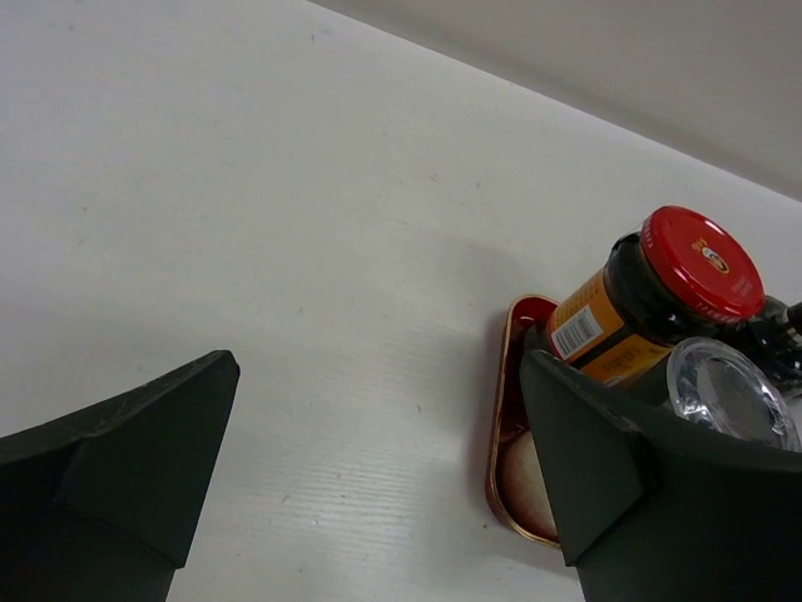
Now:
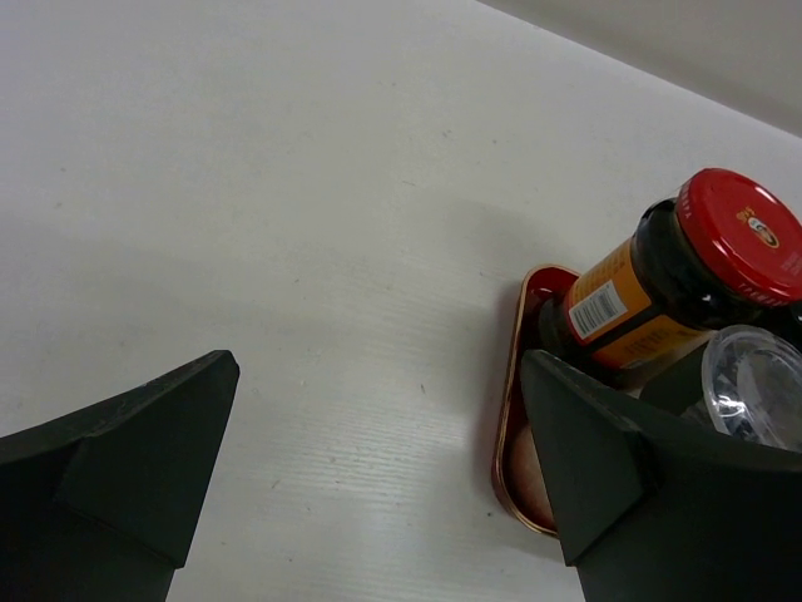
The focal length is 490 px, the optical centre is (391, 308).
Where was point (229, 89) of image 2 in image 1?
[236, 138]
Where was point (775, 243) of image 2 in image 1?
[725, 269]
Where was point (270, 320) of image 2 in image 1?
[277, 346]
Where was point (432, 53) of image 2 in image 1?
[419, 106]
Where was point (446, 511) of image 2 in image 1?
[445, 523]
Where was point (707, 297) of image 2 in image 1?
[672, 317]
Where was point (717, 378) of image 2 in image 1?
[680, 380]
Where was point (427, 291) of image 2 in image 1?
[421, 320]
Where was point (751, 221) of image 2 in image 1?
[704, 250]
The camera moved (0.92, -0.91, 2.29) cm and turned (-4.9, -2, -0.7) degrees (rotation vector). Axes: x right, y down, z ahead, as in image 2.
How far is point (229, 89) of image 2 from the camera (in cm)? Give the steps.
In image 1: (236, 138)
Lens distortion: small
Corrected for the turn = (236, 138) rotated by (4.9, 2, 0.7) degrees = (252, 90)
Parallax in x = 252 − 229 = 23 px
Pixels from centre = 252 − 391 = -139 px
Depth = (focal length × move right − pixels from centre × move ahead) ÷ parallax = (490 × 0.92 − (-139) × 2.29) ÷ 23 = (450.8 − (-318.31)) ÷ 23 = 769.11 ÷ 23 = 33.4 cm
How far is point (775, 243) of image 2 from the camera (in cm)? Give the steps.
In image 1: (725, 269)
Lens distortion: small
Corrected for the turn = (725, 269) rotated by (4.9, 2, 0.7) degrees = (755, 229)
Parallax in x = 755 − 775 = -20 px
Pixels from centre = 755 − 391 = 364 px
Depth = (focal length × move right − pixels from centre × move ahead) ÷ parallax = (490 × 0.92 − 364 × 2.29) ÷ (-20) = (450.8 − 833.56) ÷ (-20) = -382.76 ÷ (-20) = 19.1 cm
